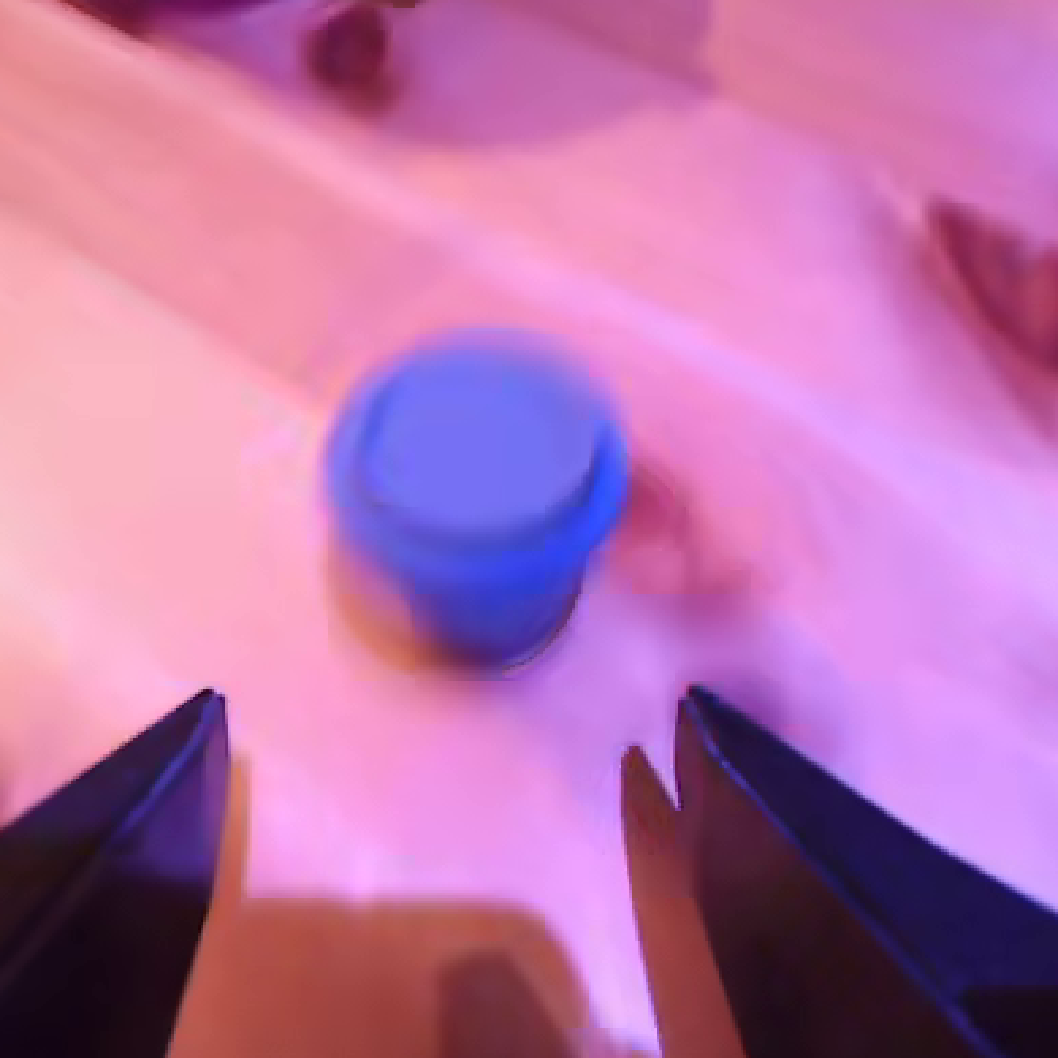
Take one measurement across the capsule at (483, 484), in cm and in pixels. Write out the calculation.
True size ~ 3.6 cm
Edge pixels: (389, 579), (590, 377)
Size in the image = sqrt((590 - 389)**2 + (579 - 377)**2) = 285 px
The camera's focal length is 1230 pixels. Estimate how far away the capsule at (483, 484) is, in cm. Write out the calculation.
Distance = focal length * true size / size in the image = 1230 * 3.6 / 285 = 15.5 cm
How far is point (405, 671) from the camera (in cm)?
17.9
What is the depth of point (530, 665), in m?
0.179
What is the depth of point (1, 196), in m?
0.241
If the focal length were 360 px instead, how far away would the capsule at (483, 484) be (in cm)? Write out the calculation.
Distance = focal length * true size / size in the image = 360 * 3.6 / 285 = 4.5 cm
